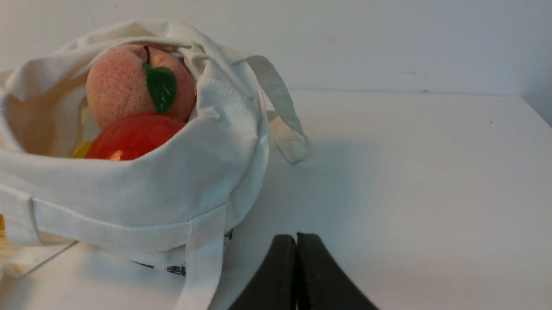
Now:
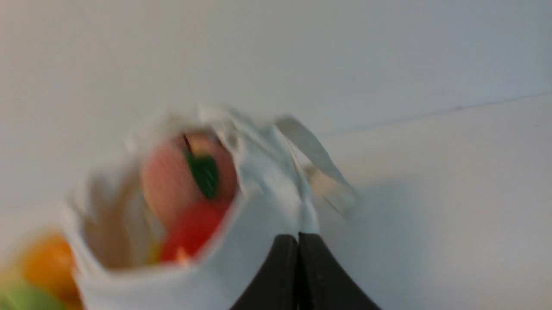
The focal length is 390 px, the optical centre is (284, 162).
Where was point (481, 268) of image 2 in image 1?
[418, 233]
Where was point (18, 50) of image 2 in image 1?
out of view
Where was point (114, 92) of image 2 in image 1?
out of view
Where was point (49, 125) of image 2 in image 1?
out of view
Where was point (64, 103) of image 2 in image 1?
out of view
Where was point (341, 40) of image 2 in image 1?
out of view
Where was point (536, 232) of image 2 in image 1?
[474, 211]
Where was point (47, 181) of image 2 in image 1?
out of view
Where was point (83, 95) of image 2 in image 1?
out of view
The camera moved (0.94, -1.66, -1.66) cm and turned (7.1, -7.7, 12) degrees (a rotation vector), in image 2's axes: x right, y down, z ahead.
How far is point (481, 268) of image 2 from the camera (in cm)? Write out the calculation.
Same point in image 1: (418, 233)
Lens distortion: small
Corrected for the turn = (418, 233) rotated by (-7.1, 7.7, -12) degrees = (503, 252)
Shift in x = 503 - 481 = 22 px
Pixels from centre = 503 - 284 = 219 px
Depth = (focal length * move right - pixels from centre * move ahead) / shift = (390 * 0.94 - 219 * (-1.66)) / 22 = (366.6 - (-363.54)) / 22 = 730.14 / 22 = 33.2 cm
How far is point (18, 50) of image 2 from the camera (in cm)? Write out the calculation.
Same point in image 1: out of view, so can't triangulate
Depth by eye ≈ 53.8 cm
